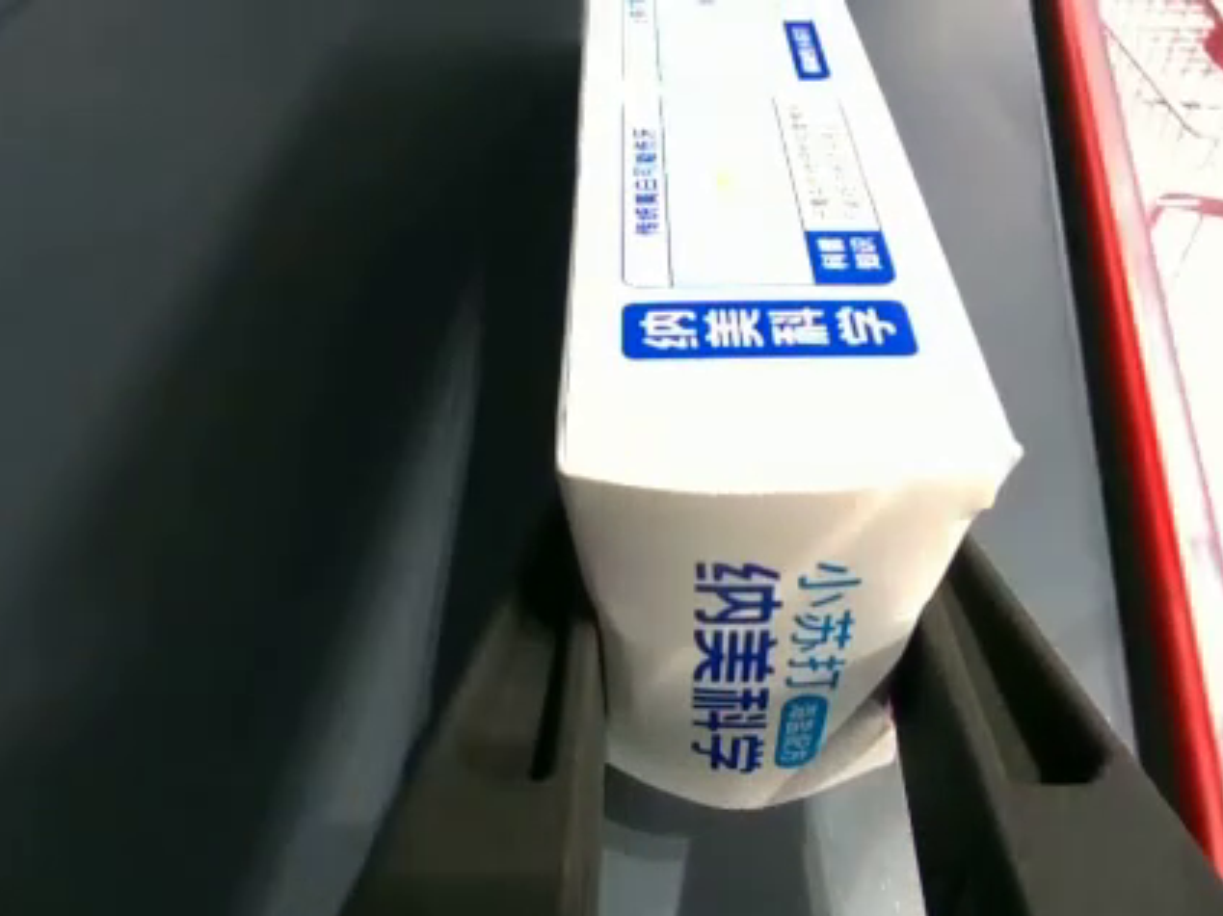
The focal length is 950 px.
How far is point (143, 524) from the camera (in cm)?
18.0
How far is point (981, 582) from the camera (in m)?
0.099
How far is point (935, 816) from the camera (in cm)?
9.0
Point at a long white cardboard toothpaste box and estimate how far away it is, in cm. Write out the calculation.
Position in the image: (790, 449)
Edges: (562, 404), (998, 404)
Apparent size = 998 - 562 = 436 px
Real size: about 3.9 cm
Depth = focal length * real size / apparent size = 950 * 3.9 / 436 = 8.5 cm
